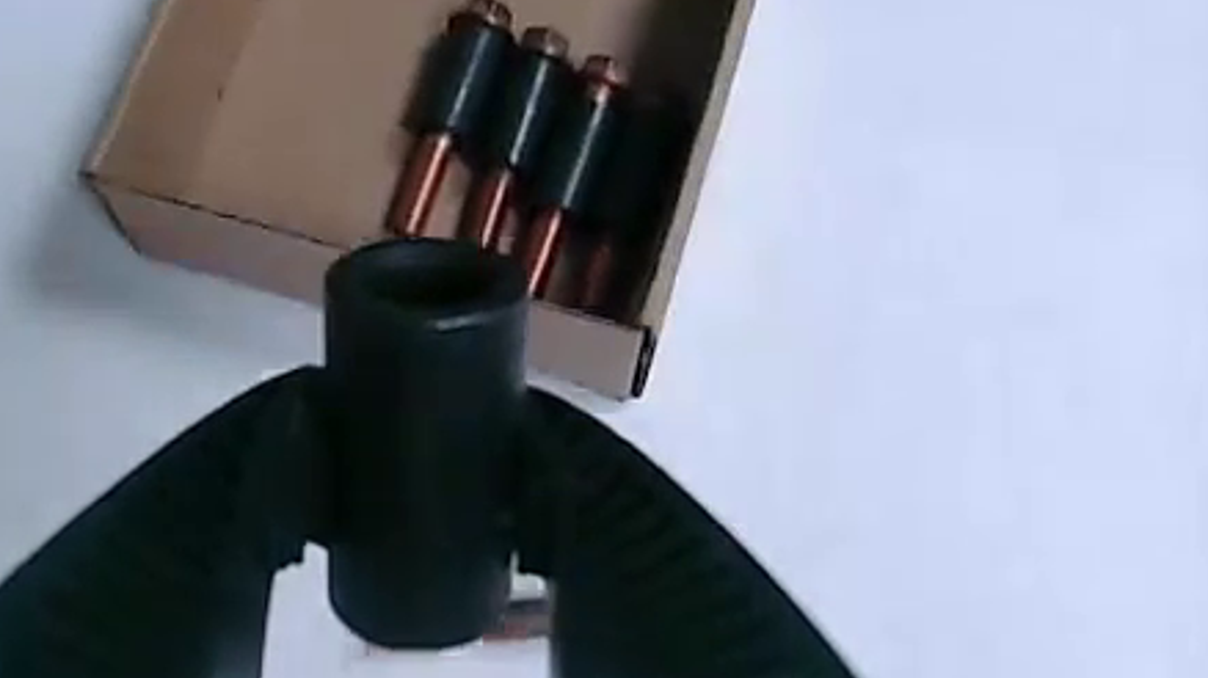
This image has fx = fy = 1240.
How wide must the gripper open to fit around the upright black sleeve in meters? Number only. 0.021
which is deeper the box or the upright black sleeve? box
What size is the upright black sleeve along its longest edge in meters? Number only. 0.044
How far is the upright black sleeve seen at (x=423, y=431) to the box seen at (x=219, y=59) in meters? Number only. 0.262
